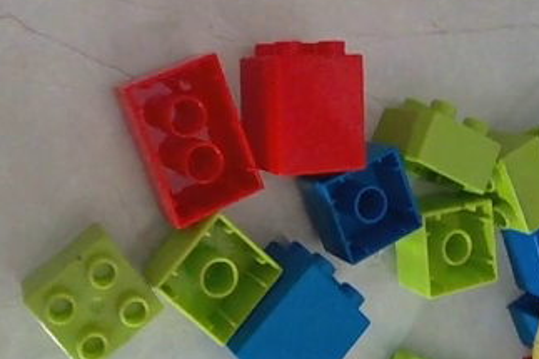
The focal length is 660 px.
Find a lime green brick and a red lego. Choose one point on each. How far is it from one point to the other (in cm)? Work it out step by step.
Lime green brick: pixel (90, 299), depth ≈ 20.1 cm
Red lego: pixel (181, 111), depth ≈ 21.0 cm
Gap in the image plane ≈ 6.4 cm
Depth gap = 21.0 − 20.1 = 0.9 cm
Distance = √(gap in the image plane² + depth gap²) = √(6.4² + 0.9²) = 6.5 cm
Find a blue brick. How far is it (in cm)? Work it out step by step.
Position in the image: (362, 211)
Edge pixels: (316, 227), (408, 180)
Size in pixels = √((408 − 316)² + (227 − 180)²) = 103 px
Real size ≈ 3.6 cm
Distance from the camera = focal length × real size ÷ size in pixels = 660 × 3.6 ÷ 103 = 23.1 cm
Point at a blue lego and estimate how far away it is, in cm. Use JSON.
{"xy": [306, 324], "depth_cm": 21.1}
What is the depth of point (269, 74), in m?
0.210
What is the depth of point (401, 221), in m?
0.235
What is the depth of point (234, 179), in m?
0.215
